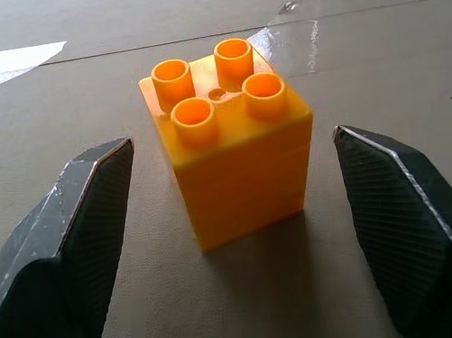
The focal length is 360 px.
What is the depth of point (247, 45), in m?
0.093
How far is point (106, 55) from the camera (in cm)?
19.1
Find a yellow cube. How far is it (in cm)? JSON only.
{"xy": [234, 126], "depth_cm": 8.1}
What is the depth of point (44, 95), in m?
0.174
